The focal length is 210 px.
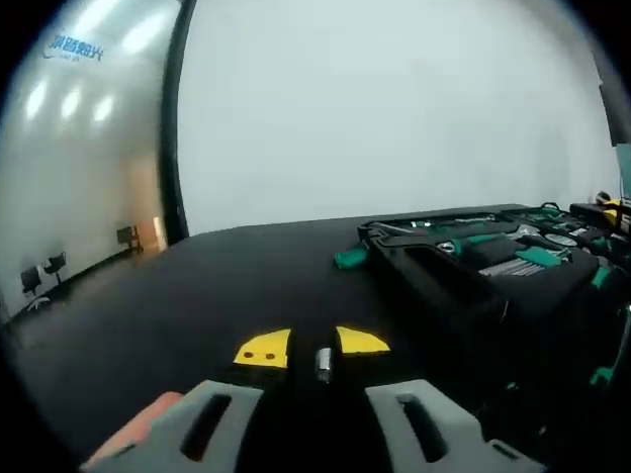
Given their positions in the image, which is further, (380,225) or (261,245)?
(261,245)

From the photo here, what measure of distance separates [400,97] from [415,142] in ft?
0.468

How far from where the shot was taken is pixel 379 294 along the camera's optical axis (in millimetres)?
173

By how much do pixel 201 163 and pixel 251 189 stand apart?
0.184 meters

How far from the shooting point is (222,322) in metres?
0.146

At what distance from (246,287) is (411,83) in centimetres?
68.3

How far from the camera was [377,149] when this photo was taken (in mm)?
539

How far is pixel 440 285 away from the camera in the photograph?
0.423 feet

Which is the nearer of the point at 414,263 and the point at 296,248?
the point at 414,263

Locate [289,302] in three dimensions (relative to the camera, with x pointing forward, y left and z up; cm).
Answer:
(17.6, 2.2, -5.7)

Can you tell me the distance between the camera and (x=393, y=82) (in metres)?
0.480

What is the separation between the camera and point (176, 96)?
47.9 cm

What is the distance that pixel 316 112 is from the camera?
515mm

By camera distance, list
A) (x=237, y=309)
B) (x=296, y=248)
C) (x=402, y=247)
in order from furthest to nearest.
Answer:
1. (x=296, y=248)
2. (x=402, y=247)
3. (x=237, y=309)

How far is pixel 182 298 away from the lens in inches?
7.33

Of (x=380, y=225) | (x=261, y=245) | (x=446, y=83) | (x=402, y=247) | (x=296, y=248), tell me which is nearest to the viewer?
(x=402, y=247)

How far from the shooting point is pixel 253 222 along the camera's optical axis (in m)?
0.596

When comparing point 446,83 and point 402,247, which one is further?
point 446,83

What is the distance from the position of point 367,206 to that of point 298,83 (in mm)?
409

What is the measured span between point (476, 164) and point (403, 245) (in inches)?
24.05

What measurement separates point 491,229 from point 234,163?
0.610 metres

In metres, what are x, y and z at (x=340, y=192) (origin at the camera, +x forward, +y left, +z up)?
(0.573, -0.067, 0.120)

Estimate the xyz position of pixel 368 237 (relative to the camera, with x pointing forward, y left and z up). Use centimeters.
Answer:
(24.6, -6.2, -0.1)
